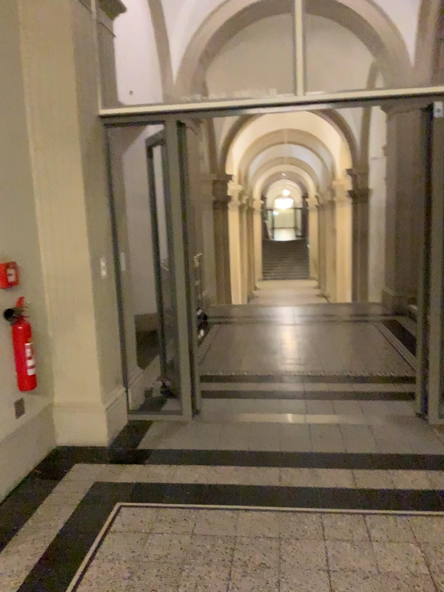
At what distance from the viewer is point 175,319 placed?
11.8 feet

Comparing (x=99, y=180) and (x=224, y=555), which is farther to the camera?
(x=99, y=180)

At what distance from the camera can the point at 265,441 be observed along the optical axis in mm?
3209

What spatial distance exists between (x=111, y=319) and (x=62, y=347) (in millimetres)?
405

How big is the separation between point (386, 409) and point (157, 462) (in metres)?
1.76

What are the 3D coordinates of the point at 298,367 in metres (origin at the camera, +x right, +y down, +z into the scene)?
(0.71, 0.69, 4.68)

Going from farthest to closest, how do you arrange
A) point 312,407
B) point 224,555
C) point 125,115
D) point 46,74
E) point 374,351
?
point 374,351
point 312,407
point 125,115
point 46,74
point 224,555

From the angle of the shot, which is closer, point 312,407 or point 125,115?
point 125,115

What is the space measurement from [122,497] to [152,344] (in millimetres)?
2268

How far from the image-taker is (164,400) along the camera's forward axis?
399 cm

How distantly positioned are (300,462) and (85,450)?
53.9 inches

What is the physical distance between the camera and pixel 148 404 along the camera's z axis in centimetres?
394

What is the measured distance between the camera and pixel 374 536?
223cm

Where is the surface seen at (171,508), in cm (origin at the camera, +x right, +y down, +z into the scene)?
(-26, 108, 249)

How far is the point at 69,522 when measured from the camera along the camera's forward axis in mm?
2414

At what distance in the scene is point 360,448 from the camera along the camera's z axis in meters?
3.05

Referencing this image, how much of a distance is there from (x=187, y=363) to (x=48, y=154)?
168 cm

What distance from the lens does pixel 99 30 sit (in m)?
3.42

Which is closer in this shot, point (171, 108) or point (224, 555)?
point (224, 555)

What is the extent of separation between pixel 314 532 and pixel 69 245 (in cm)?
215

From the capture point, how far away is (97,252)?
331 cm

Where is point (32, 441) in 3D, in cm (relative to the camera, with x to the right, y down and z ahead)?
(-116, 90, 301)

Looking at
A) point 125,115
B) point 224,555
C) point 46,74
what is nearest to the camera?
point 224,555
